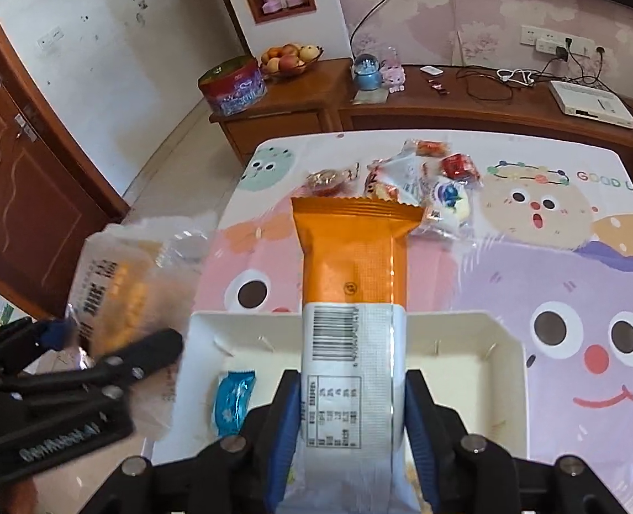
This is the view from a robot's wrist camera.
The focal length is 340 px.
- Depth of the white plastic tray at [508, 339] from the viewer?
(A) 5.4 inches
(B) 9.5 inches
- B
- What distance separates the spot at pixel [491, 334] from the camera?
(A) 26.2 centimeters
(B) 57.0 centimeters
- A
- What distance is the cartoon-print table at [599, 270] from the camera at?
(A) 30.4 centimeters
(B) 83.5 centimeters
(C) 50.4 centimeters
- A
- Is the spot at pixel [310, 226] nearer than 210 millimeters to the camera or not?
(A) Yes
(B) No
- A
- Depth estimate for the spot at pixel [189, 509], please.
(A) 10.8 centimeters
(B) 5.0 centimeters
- B
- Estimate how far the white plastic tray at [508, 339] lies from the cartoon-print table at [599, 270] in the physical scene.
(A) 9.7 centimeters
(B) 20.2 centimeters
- B
